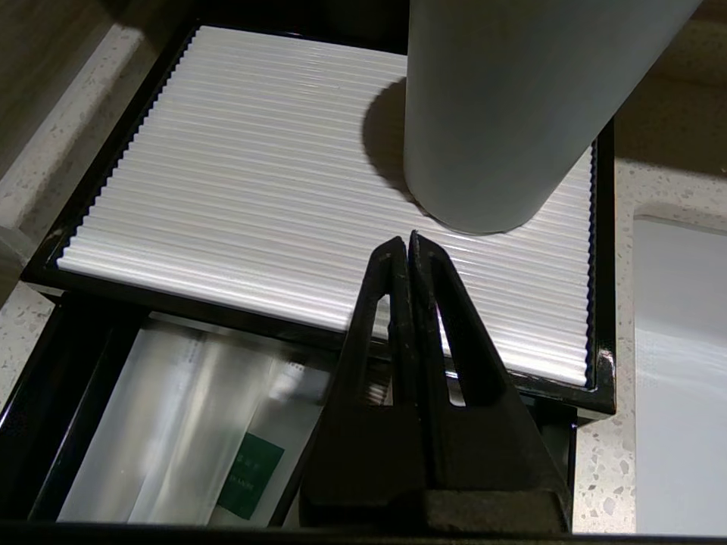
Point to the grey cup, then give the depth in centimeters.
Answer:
[495, 114], 14.2 centimeters

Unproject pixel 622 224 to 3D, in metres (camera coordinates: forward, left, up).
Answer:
(0.274, -0.145, 0.027)

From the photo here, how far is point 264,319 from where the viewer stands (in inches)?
7.08

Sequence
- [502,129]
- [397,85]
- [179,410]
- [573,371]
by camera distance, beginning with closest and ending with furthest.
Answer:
[502,129] < [573,371] < [179,410] < [397,85]

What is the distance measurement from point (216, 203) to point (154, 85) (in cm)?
7.8

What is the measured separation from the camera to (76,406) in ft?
0.70

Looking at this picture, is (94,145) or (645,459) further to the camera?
(645,459)

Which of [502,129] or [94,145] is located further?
[94,145]

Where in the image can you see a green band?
(251, 474)

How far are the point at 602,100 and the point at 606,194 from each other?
0.09 m

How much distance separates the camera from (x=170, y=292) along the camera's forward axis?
0.606 feet

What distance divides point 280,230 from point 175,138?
0.07 metres

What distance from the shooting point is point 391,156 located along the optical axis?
0.22m

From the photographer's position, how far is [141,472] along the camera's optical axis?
194 millimetres

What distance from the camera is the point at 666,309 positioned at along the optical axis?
1.110 feet

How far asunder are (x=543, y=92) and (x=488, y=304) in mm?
81

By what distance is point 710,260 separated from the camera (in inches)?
11.57

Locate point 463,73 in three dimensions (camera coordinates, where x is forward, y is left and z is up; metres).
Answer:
(0.136, -0.028, 0.055)

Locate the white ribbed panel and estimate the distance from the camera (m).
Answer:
(276,173), 0.211 m

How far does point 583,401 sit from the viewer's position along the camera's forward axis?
16.9 centimetres
